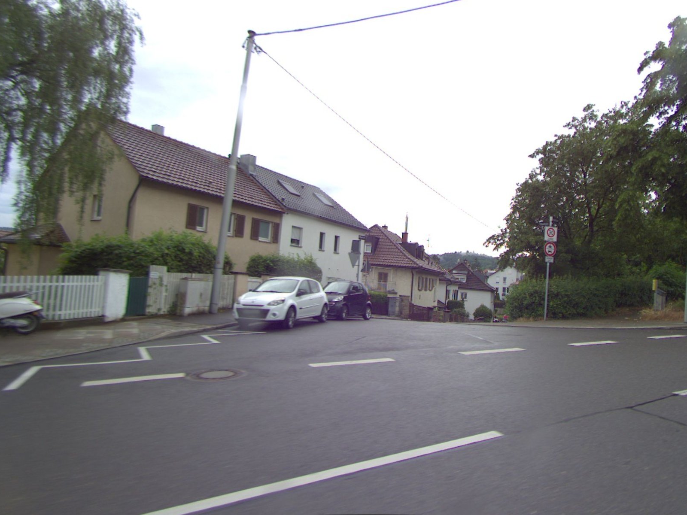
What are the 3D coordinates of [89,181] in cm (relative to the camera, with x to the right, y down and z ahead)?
(-730, -211, 1276)

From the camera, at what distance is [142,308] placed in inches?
479

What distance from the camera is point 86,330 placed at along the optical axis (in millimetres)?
9774

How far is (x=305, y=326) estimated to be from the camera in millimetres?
12025

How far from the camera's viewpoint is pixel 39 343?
27.1 feet

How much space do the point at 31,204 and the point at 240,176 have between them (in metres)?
12.2

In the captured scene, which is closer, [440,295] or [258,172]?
[258,172]

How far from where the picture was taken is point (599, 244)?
69.6 feet

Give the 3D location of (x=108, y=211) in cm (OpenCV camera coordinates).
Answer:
(-956, -179, 1798)

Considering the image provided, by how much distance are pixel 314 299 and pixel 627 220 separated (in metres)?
14.7

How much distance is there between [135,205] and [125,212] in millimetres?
520

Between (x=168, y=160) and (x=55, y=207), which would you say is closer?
(x=55, y=207)

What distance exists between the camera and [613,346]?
8.31 meters

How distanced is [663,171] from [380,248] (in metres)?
23.4

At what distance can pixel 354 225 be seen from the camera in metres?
28.6

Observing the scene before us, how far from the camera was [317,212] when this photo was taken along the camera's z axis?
2581cm

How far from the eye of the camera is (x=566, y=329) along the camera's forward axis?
36.7 ft

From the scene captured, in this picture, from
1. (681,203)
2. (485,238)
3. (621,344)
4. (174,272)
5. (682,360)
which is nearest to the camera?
(682,360)

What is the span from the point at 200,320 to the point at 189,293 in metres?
1.41

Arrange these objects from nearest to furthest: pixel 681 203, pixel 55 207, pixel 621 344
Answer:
pixel 621 344 → pixel 55 207 → pixel 681 203

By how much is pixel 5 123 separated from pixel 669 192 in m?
21.4

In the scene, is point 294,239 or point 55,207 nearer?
point 55,207

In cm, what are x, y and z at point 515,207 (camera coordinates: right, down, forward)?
(974, -275, 2334)
